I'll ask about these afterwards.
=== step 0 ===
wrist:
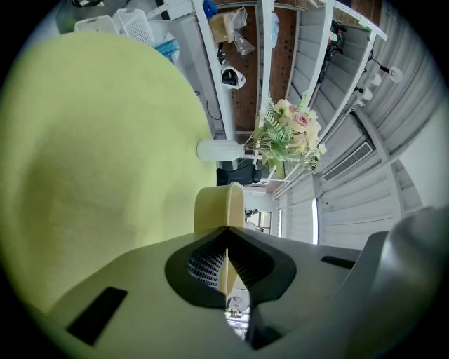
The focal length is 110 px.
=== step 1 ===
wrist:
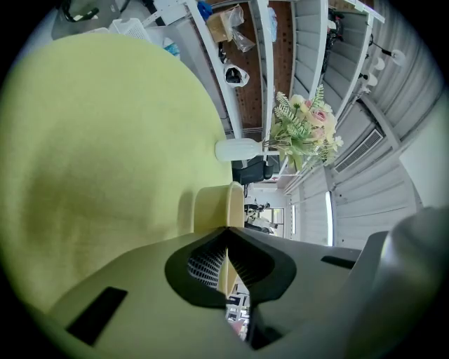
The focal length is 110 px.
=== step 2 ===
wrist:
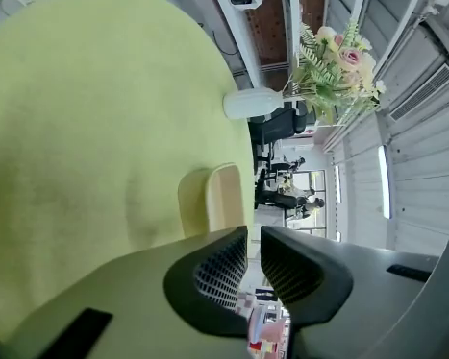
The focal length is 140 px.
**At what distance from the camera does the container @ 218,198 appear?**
In this image, the depth of the container @ 218,198 is roughly 0.28 metres.

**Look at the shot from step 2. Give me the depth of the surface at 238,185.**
Along the camera's viewing axis, the surface at 238,185 is 0.26 metres out.

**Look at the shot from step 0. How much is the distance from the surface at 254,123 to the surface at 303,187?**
Measured in 3D, the distance from the surface at 254,123 to the surface at 303,187 is 3.09 metres.

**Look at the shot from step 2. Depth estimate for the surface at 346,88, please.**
The surface at 346,88 appears at a camera distance of 0.16 metres.

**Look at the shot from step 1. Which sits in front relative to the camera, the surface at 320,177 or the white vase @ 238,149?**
Between the surface at 320,177 and the white vase @ 238,149, the one that comes first in depth is the white vase @ 238,149.

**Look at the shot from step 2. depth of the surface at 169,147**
The surface at 169,147 appears at a camera distance of 0.17 metres.

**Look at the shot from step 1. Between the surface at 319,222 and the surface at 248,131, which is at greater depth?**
In terms of distance to the camera, between the surface at 319,222 and the surface at 248,131 the larger belongs to the surface at 319,222.

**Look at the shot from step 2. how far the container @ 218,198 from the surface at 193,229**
distance from the container @ 218,198 to the surface at 193,229 is roughly 0.11 metres

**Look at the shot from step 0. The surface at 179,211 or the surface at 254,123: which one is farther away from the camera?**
Between the surface at 179,211 and the surface at 254,123, the one lying at greater depth is the surface at 254,123.

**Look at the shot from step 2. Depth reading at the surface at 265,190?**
The camera sees the surface at 265,190 at a depth of 2.44 metres.

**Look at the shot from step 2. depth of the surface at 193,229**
From the lens, the surface at 193,229 is about 0.18 metres away.

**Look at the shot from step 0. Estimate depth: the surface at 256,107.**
The estimated depth of the surface at 256,107 from the camera is 1.59 metres.

